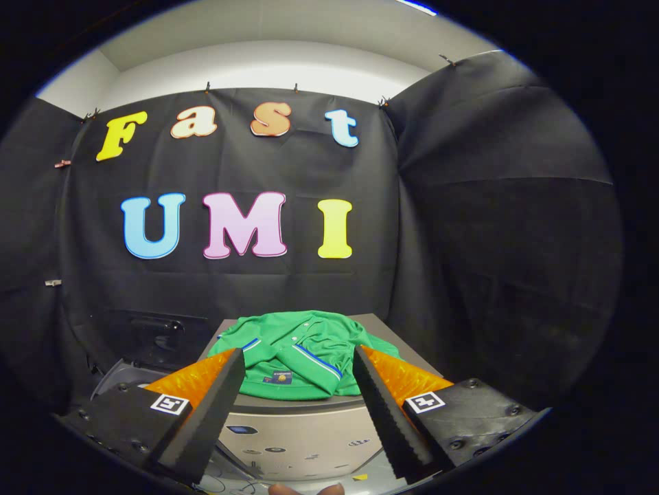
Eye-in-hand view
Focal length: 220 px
Hey, which is nearer the camera, the green shirt at (296, 357) or the spot at (249, 144)? Use a full sentence.

The nearer to the camera, of the green shirt at (296, 357) and the spot at (249, 144), is the green shirt at (296, 357).

What is the distance between the camera and the spot at (395, 293)? No need to be exact. Use a full sentence.

The distance between the lens and the spot at (395, 293) is 41 inches.

How distant is the spot at (279, 137) from the green shirt at (296, 357)? No need to be exact. Use a full sentence.

Between the green shirt at (296, 357) and the spot at (279, 137), the distance is 41 inches.

The spot at (252, 185) farther than the spot at (178, 272) by? No need to be exact. Use a full sentence.

The spot at (252, 185) is more remote from the camera than the spot at (178, 272) by 5 inches.

The spot at (316, 203) is less than 20 inches from camera, true?

No.

